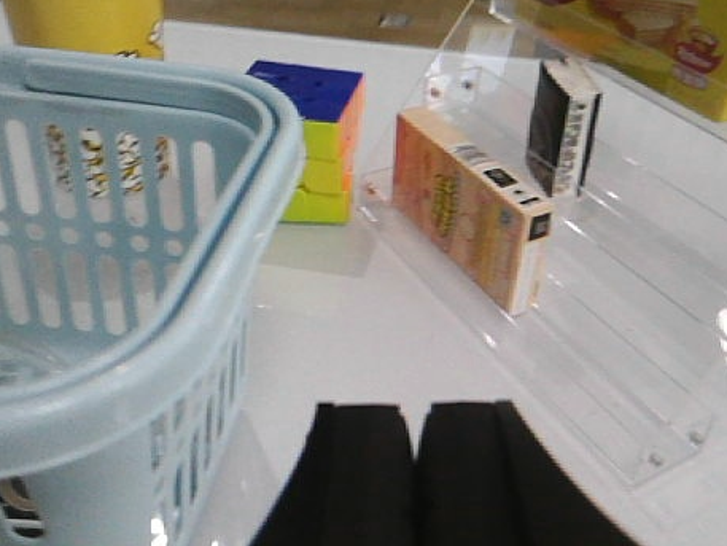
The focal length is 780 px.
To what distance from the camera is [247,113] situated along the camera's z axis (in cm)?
36.5

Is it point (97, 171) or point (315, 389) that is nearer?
point (97, 171)

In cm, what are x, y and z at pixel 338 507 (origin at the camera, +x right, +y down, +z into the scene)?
(-0.3, 2.6, 8.9)

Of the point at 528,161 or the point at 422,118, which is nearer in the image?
the point at 528,161

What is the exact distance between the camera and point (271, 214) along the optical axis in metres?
0.304

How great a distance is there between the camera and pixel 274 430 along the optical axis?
1.460 ft

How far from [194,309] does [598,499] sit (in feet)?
0.879

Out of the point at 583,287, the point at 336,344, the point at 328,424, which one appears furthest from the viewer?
the point at 583,287

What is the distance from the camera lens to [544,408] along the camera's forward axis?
46.2cm

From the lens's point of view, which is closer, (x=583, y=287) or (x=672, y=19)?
(x=672, y=19)

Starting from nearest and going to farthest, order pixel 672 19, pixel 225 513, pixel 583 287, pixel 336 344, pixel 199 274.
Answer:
pixel 199 274
pixel 225 513
pixel 672 19
pixel 336 344
pixel 583 287

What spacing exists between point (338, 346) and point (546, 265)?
0.576 ft

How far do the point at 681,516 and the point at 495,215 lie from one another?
20.2 centimetres

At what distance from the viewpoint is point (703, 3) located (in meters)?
0.420

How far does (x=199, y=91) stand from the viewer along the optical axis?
1.226 ft

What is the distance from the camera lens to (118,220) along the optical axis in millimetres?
418

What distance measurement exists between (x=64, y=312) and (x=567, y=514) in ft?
1.386

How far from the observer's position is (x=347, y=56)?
84.7cm

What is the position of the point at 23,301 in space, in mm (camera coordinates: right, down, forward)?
(-194, 16, 460)

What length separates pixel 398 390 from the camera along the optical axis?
0.471m

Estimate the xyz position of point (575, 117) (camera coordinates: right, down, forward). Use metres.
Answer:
(0.128, -0.094, 0.467)

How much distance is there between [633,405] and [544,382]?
0.053 meters

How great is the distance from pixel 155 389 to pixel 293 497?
0.146 meters
